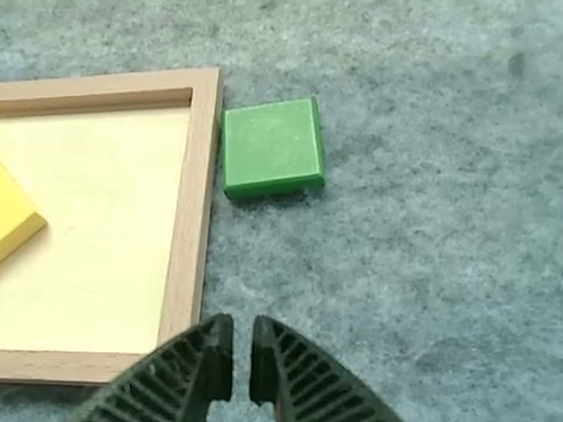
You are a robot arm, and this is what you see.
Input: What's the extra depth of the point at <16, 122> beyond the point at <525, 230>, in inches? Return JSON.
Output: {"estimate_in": 2.0}
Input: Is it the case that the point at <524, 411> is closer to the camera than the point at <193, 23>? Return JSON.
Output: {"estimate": true}
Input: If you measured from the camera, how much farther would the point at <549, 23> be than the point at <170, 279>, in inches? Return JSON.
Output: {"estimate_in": 1.3}
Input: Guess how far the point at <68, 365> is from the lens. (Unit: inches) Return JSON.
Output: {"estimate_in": 6.4}
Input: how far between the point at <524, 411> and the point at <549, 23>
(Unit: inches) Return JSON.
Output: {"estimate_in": 5.6}
